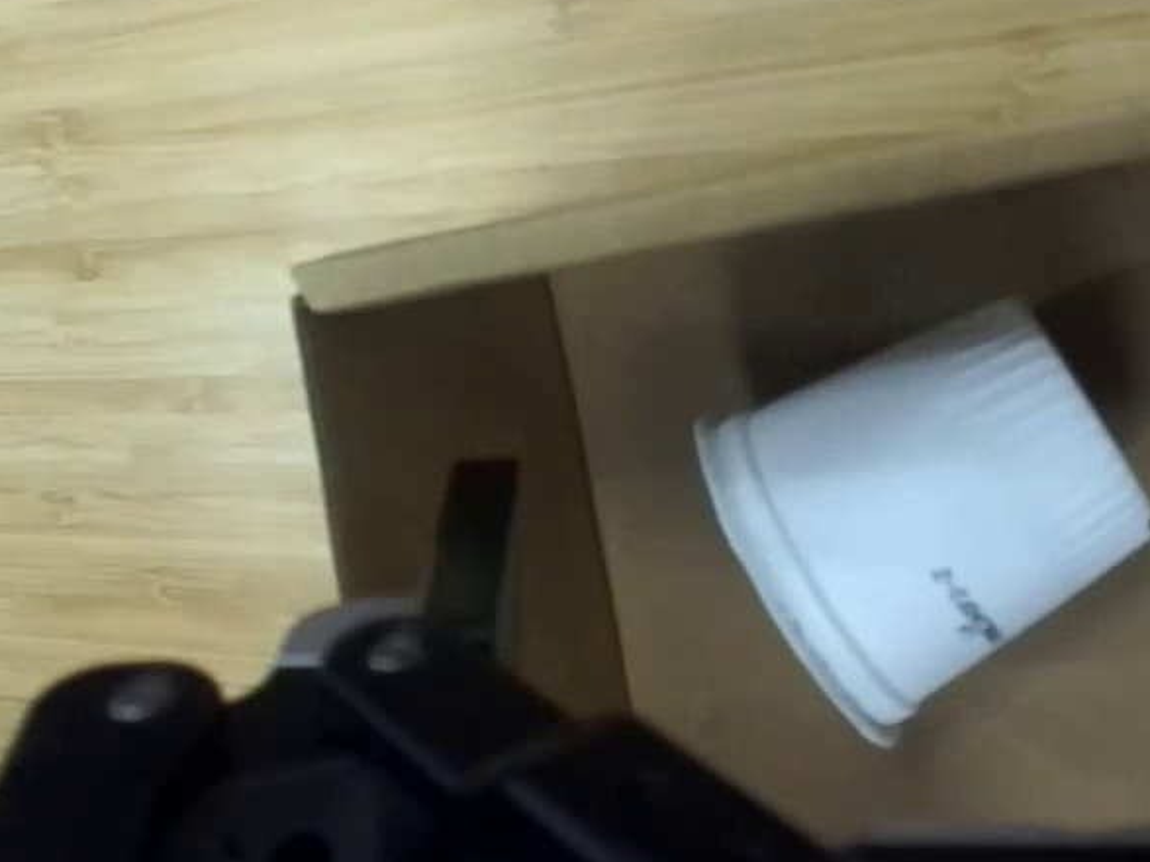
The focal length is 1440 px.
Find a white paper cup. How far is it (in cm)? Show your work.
Position in the image: (927, 490)
Endpoints: (765, 603), (1086, 399)
Apparent span = √((1086 − 765)² + (603 − 399)²) = 380 px
True span ≈ 4.7 cm
Depth = focal length × true span / apparent span = 1440 × 4.7 / 380 = 17.8 cm
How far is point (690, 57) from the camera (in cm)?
22.7
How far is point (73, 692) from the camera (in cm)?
10.8
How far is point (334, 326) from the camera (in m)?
0.182
